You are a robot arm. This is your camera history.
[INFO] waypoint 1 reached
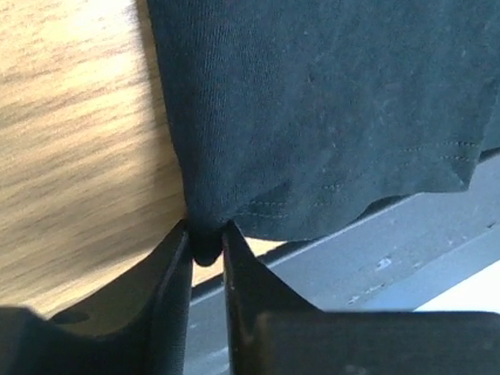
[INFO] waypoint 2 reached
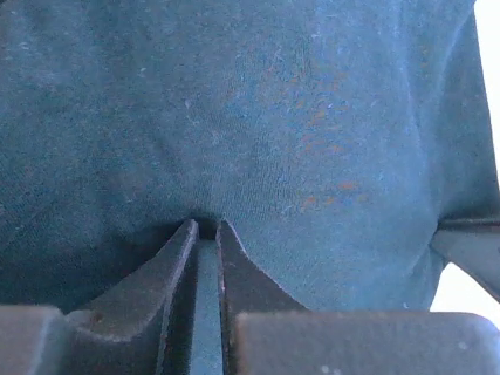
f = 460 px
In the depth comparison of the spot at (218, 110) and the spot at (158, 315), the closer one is the spot at (158, 315).
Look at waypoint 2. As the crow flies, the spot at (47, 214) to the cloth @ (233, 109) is 6.2 cm.
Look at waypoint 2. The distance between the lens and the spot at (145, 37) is 11.8 cm.
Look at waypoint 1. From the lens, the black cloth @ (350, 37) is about 12.8 cm away.
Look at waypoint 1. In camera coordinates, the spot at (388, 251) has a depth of 23.9 cm.
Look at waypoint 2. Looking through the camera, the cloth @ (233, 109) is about 14.1 cm away.
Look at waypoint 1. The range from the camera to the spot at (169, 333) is 9.2 cm.
